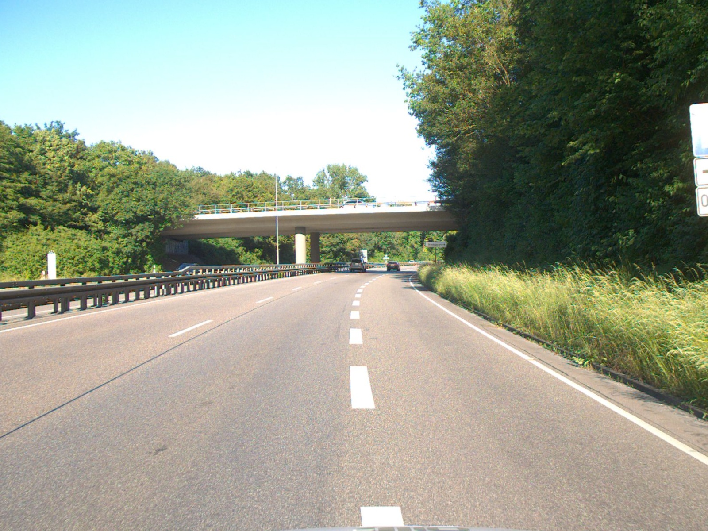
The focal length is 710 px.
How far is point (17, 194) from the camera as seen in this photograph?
227 feet

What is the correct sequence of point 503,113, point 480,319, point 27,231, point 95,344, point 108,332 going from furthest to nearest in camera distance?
point 27,231
point 503,113
point 480,319
point 108,332
point 95,344

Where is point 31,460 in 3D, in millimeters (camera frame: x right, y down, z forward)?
(-2482, 1433, 5595)

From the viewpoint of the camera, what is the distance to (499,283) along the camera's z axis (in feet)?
66.5

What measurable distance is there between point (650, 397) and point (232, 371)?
5.43 m

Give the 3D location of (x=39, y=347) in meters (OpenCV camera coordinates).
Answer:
(-5.27, 1.31, 12.15)

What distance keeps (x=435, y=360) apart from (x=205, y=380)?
3.71 meters

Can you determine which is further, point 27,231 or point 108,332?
point 27,231

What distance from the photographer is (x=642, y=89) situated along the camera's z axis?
675 inches

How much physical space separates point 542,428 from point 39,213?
71464mm

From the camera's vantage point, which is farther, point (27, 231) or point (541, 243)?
point (27, 231)

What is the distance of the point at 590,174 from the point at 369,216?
57.5 m

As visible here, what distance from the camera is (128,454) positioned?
5.73 m

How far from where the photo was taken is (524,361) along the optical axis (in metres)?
11.1

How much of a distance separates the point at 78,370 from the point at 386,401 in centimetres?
450

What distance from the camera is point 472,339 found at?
14190mm

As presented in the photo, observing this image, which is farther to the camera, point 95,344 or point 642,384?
point 95,344

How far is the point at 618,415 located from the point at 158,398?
4898mm

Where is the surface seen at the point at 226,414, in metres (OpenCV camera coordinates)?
(-1.27, 1.42, 7.18)

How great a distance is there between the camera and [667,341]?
7.47 m

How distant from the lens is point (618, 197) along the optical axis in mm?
18403

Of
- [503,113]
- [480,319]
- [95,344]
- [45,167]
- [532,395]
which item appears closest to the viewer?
[532,395]

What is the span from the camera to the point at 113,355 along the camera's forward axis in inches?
447
